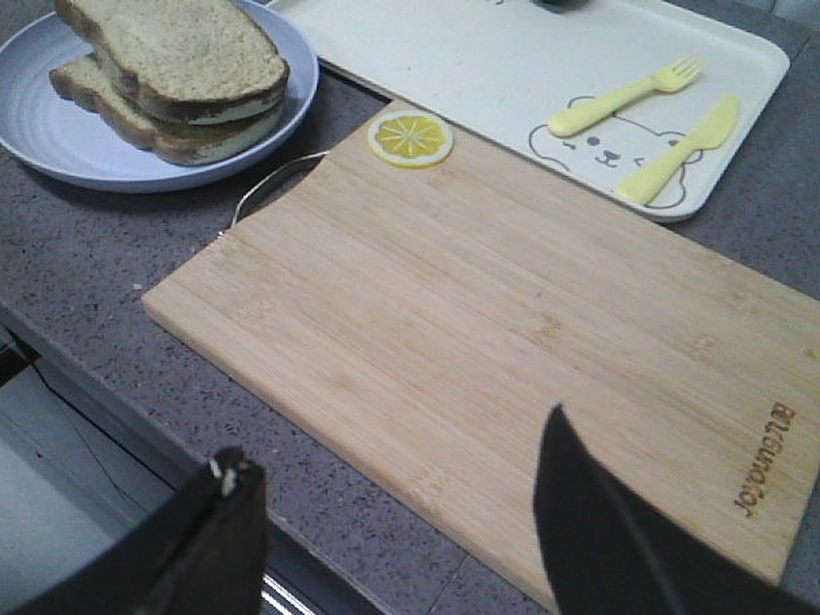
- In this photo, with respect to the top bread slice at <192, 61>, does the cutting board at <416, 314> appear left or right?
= right
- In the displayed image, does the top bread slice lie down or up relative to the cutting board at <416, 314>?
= up
